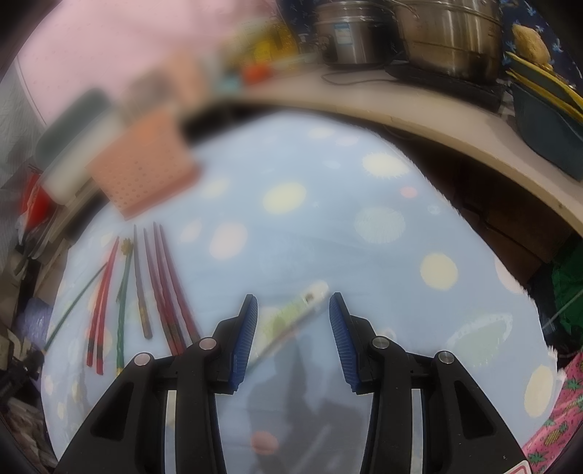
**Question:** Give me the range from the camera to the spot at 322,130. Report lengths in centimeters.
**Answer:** 35.3 centimetres

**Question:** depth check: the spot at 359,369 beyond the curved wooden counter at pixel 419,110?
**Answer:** no

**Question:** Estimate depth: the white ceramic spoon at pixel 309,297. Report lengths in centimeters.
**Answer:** 16.7 centimetres

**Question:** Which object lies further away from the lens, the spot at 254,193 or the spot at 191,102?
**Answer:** the spot at 191,102

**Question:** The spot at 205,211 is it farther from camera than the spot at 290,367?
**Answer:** yes

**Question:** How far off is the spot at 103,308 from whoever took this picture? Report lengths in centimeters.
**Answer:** 22.0 centimetres

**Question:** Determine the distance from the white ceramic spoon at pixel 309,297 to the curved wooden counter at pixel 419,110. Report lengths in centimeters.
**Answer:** 34.8 centimetres

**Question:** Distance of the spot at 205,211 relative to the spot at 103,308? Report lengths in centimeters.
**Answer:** 20.6 centimetres

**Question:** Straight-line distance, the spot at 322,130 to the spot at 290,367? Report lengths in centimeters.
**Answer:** 35.7 centimetres

